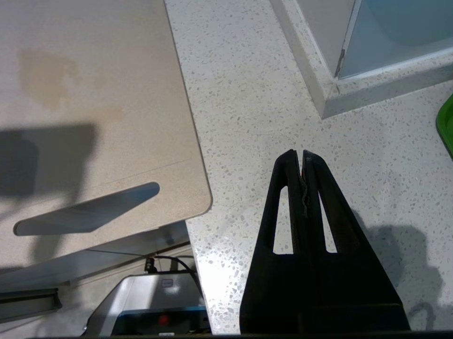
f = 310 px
<question>Where along the depth axis is the slot handle, counting from the camera? I need it in cm.</question>
<answer>Around 31.9 centimetres</answer>
<question>The slot handle length? I need it in cm.</question>
<answer>Around 13.9 centimetres</answer>
<question>How wide do my fingers need to spread to hold the slot handle? I need it in cm.</question>
<answer>Around 3.3 centimetres</answer>
